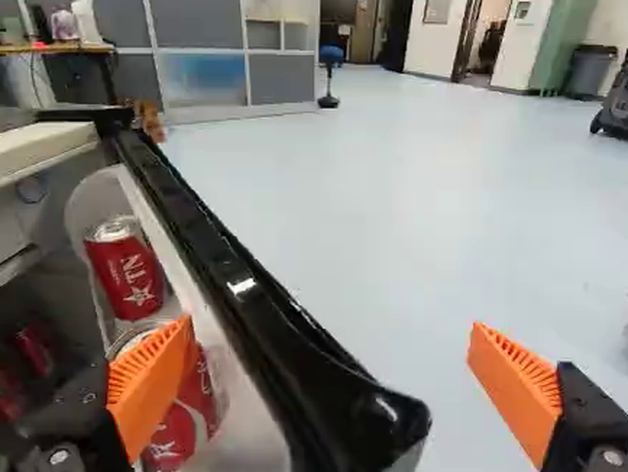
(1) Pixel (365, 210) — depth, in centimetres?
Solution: 209.6 cm
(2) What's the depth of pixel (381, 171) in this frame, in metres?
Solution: 2.704 m
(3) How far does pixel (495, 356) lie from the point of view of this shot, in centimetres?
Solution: 14.7 cm
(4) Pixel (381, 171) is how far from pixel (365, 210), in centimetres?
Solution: 73.4 cm
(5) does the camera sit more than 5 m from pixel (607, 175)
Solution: no
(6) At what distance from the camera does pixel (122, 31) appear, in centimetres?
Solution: 310.5 cm
